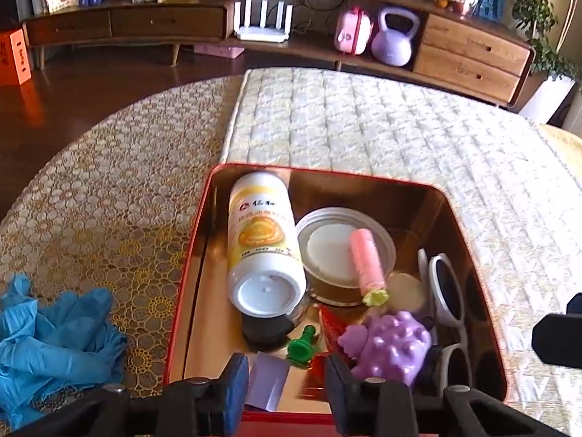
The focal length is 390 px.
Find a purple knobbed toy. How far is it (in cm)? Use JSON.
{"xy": [389, 346], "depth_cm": 20.0}
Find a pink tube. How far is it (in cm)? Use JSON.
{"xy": [363, 246], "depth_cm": 25.3}
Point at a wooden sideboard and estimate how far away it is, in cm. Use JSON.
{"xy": [471, 57], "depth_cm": 132.2}
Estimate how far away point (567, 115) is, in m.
1.47
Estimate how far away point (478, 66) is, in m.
1.35
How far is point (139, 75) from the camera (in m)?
1.52
